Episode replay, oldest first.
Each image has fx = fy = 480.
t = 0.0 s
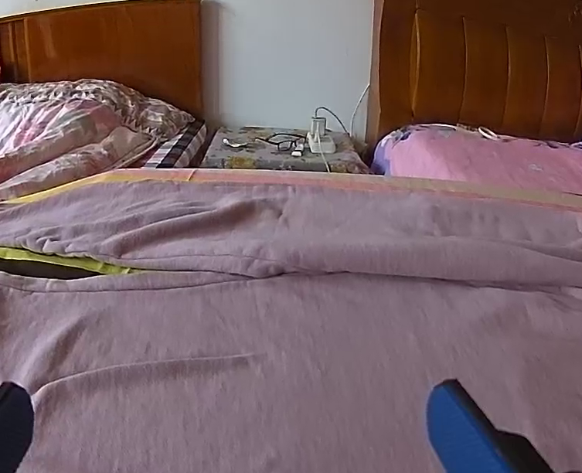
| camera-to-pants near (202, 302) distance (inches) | 15.1 |
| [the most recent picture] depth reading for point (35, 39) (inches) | 59.4 |
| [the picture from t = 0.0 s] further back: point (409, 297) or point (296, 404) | point (409, 297) |
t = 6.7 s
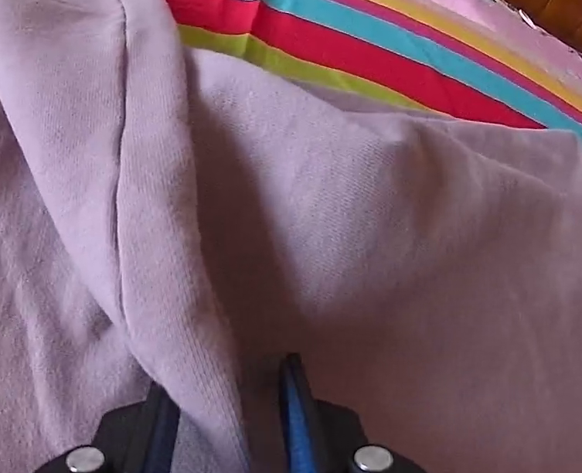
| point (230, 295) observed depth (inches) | 5.3 |
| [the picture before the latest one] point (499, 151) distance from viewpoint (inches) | 52.8 |
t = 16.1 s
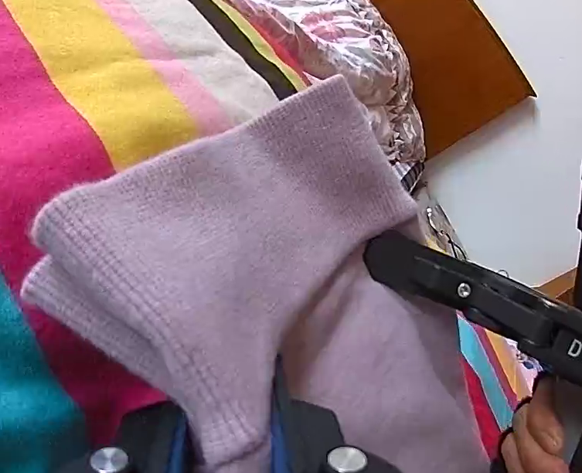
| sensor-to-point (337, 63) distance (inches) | 37.0 |
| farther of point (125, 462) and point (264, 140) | point (264, 140) |
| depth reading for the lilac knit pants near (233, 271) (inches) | 4.8 |
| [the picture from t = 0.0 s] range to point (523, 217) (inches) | 22.7 |
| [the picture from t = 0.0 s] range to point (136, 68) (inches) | 62.8 |
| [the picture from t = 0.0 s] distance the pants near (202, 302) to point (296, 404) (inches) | 5.1 |
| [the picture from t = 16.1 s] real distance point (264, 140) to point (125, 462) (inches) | 4.2 |
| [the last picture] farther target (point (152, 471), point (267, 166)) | point (267, 166) |
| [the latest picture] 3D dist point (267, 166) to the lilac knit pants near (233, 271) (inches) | 1.7 |
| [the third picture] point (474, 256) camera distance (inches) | 64.6 |
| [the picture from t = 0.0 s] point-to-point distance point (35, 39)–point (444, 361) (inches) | 70.8 |
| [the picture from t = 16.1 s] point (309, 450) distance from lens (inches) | 3.4 |
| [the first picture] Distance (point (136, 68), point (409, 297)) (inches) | 59.5 |
